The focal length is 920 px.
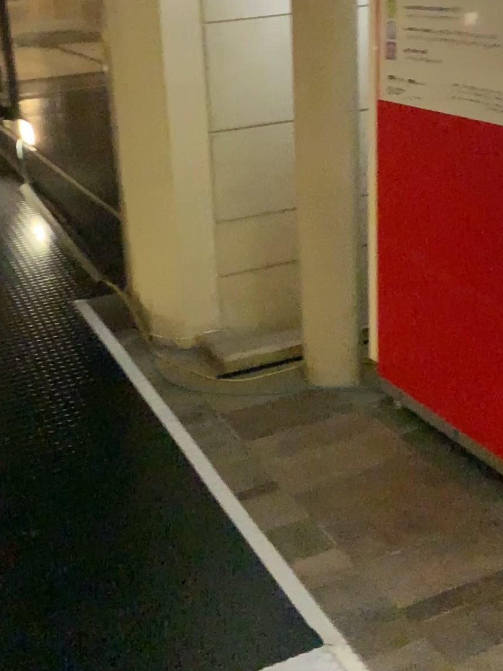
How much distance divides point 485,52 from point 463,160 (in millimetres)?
315

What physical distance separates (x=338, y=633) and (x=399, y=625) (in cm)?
15

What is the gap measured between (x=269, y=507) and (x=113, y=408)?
0.68 meters

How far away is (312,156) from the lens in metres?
3.02

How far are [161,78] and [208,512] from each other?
160 cm

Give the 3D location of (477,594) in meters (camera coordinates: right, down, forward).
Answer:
(0.54, 0.62, 2.32)

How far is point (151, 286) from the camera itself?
3688 mm

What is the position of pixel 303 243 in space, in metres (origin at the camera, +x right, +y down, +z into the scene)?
(0.18, -0.32, 3.16)

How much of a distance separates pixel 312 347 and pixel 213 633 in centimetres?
135

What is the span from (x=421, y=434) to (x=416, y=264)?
0.55m

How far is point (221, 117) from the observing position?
11.3ft

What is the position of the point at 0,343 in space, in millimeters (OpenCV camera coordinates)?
(-946, 28, 3462)

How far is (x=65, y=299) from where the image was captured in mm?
3828

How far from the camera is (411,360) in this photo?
3018 millimetres

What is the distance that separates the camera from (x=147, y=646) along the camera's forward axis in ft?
6.99

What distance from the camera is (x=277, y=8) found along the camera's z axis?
3.38 m

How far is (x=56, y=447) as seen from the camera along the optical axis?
2.85m

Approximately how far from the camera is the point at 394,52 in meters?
2.71
